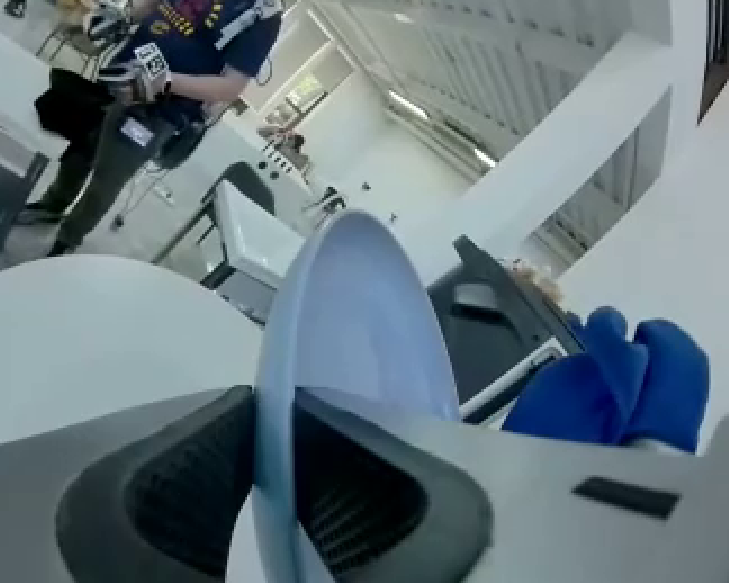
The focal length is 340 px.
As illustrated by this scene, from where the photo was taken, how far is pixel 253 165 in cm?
310.0

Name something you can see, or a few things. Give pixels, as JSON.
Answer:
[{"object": "plate", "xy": [356, 325]}, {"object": "blue cloth", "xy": [619, 379]}]

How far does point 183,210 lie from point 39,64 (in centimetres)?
175.5

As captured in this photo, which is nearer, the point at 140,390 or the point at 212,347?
the point at 140,390

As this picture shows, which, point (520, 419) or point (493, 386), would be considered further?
point (493, 386)

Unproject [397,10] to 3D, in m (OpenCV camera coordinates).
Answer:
(0.545, -2.960, 2.992)

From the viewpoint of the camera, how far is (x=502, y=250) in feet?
4.754

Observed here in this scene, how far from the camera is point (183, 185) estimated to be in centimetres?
245.1

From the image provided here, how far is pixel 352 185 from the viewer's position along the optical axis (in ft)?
16.645

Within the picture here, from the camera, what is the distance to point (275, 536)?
94 millimetres

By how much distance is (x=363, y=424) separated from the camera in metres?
0.088

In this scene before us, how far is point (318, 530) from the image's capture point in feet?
0.311

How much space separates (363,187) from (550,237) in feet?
8.707

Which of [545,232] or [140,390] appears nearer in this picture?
[140,390]

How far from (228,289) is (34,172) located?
0.670 m

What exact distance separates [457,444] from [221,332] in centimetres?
39.0

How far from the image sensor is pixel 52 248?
3.510ft

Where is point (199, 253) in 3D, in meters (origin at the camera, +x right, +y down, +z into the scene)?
(-1.114, -0.237, 2.119)
